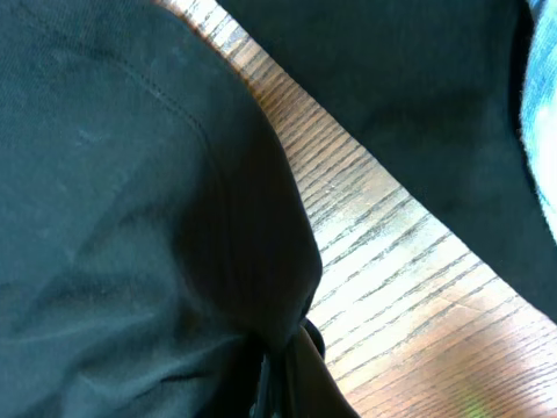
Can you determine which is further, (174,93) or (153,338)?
(153,338)

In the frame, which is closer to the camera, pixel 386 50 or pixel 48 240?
pixel 386 50

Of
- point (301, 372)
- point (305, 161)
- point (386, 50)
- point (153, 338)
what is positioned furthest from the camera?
point (153, 338)

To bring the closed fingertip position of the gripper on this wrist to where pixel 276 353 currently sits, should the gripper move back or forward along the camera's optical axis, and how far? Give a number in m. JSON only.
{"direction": "back", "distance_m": 0.019}

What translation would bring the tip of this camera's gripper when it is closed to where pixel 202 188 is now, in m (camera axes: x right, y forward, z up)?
(-0.026, 0.038, 0.042)

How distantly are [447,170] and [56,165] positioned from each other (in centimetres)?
13.5

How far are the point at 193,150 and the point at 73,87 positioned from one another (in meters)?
0.043

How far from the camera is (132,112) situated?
0.122m

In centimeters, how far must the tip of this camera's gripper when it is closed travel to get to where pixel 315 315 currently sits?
6.8

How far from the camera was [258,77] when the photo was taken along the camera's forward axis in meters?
0.118

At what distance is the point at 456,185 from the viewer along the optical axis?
128 mm

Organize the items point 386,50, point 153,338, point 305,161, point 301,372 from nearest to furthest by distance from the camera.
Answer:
point 301,372 < point 386,50 < point 305,161 < point 153,338

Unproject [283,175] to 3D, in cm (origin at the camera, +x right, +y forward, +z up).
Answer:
(0.2, 13.0, 1.1)

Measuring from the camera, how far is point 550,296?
0.487ft

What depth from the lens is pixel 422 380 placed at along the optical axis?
0.176m

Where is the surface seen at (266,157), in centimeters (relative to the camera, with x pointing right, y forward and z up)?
(-0.4, 12.7, 1.7)

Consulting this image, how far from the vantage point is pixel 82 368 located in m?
0.180

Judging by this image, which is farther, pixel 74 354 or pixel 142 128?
pixel 74 354

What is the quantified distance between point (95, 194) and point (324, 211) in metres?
0.083

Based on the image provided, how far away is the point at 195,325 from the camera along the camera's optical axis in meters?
0.162

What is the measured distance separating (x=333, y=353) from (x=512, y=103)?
121 mm

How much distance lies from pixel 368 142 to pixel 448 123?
25mm

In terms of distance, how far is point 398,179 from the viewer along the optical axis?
13.1cm

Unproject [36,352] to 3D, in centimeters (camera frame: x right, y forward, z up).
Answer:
(-11.5, 17.6, -6.8)

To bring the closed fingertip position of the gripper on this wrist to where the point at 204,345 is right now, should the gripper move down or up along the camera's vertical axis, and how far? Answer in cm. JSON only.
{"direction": "down", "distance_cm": 2.6}

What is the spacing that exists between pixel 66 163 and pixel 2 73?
0.108ft

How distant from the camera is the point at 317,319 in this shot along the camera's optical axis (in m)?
0.161
